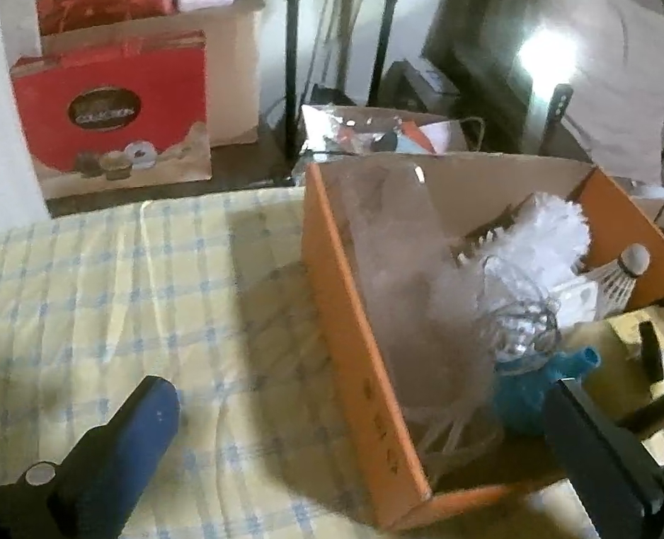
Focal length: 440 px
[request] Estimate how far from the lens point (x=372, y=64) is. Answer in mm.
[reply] 1082 mm
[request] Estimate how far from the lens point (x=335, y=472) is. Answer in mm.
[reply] 252 mm
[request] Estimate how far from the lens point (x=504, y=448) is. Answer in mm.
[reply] 263 mm
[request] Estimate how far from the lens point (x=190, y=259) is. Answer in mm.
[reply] 355 mm
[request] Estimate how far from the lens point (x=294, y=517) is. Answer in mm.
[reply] 229 mm
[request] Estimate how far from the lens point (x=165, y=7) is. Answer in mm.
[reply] 551 mm
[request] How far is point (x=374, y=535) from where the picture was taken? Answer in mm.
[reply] 224 mm
